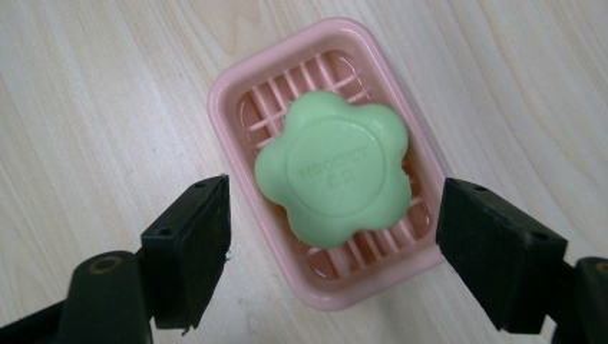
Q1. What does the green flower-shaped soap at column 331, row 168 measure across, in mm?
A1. I'd put it at 60 millimetres.

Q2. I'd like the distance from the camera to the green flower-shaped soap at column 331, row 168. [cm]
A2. The green flower-shaped soap at column 331, row 168 sits about 12 centimetres away.

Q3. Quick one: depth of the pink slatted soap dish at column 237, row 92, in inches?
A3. Around 6 inches.

